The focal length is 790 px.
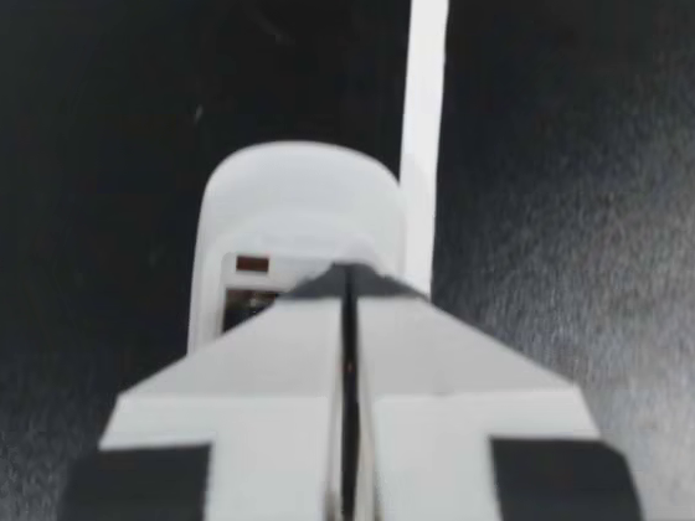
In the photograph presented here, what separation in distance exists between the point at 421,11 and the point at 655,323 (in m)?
0.093

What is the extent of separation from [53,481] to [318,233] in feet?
0.275

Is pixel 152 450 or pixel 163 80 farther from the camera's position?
pixel 163 80

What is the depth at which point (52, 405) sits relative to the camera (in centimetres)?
18.3

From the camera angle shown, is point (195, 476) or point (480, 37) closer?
point (195, 476)

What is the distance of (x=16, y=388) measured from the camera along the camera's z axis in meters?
0.183

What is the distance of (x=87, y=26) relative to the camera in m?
0.189

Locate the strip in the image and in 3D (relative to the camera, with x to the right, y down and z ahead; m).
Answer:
(428, 104), at (0.019, -0.037, 0.189)

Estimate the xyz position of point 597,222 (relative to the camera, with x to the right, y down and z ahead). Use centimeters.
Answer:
(6.0, -0.9, 18.9)

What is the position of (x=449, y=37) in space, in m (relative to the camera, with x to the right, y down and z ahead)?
(0.025, -0.054, 0.190)

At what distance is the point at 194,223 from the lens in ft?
0.612

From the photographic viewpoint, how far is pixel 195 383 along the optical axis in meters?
0.070

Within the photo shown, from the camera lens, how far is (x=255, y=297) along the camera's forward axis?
0.165m

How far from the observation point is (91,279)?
0.607ft

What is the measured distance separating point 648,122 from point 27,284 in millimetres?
152

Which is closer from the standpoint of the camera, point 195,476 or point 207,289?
point 195,476

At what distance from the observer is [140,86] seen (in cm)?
18.8
